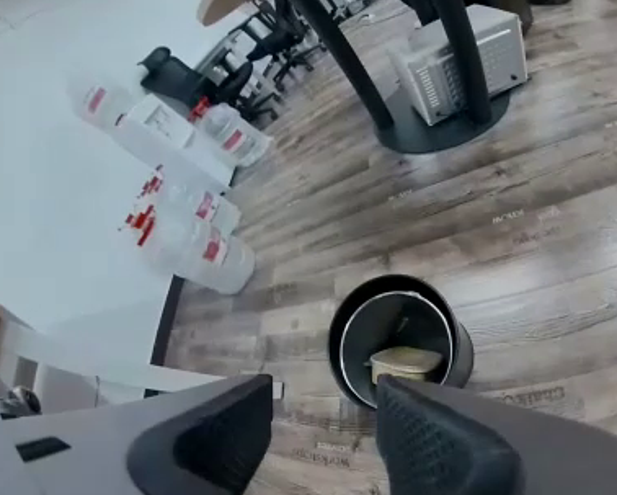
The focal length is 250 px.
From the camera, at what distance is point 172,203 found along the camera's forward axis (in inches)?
49.37

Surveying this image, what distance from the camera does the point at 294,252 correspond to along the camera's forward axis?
1045 mm

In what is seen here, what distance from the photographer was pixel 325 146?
1298 mm

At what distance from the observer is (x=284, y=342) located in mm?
859

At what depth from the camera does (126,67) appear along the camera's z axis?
1.643 meters

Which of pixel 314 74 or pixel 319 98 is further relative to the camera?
pixel 314 74

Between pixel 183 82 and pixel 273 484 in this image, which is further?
pixel 183 82

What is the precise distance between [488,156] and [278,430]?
1.126m

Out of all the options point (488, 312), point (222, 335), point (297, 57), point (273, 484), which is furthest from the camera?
point (297, 57)

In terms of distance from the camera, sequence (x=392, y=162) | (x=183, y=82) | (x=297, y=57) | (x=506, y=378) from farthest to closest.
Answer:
(x=297, y=57), (x=183, y=82), (x=392, y=162), (x=506, y=378)

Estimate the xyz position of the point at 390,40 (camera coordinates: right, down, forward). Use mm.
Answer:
(595, -1556, 1511)

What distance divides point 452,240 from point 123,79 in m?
2.583

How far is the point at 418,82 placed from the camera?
2.346 feet

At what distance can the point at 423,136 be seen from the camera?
2.853 ft

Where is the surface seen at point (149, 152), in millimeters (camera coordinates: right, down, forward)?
(-1144, -686, 1585)

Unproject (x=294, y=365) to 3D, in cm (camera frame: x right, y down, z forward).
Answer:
(-4.9, 39.4, 78.7)

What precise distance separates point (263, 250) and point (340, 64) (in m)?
0.869

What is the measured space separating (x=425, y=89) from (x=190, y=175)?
64.20 inches

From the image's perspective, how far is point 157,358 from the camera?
1373 mm

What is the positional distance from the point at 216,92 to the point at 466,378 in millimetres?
2454

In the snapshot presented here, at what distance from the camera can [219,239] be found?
1071 millimetres

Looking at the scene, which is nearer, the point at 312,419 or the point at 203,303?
the point at 312,419

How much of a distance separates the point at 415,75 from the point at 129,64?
7.855 feet
